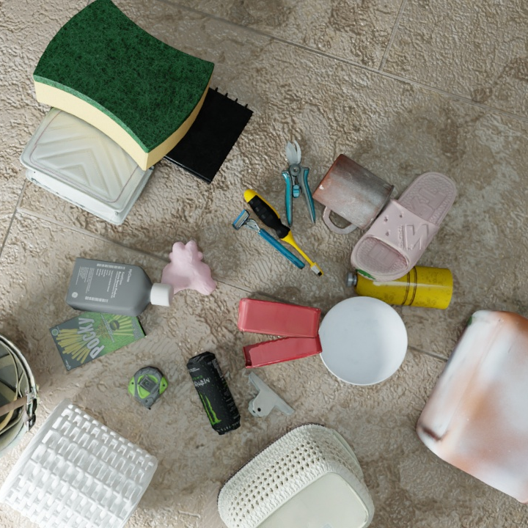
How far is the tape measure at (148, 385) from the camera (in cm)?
116.1
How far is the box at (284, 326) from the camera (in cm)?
109.5
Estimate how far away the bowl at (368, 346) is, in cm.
112.6
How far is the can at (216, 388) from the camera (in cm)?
114.7
